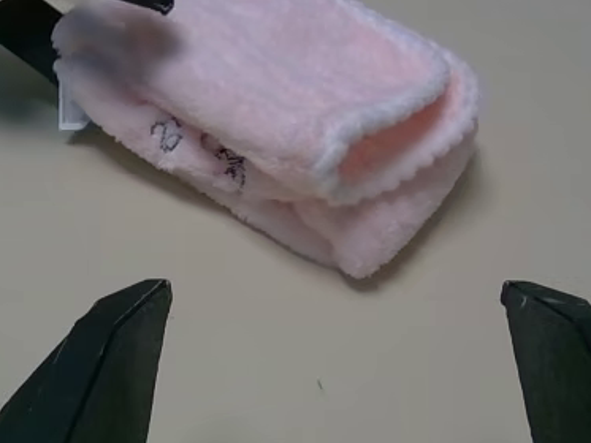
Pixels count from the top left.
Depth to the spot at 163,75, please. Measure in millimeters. 247 mm
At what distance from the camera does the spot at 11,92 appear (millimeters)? 279 mm
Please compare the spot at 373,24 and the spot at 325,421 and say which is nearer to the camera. the spot at 325,421
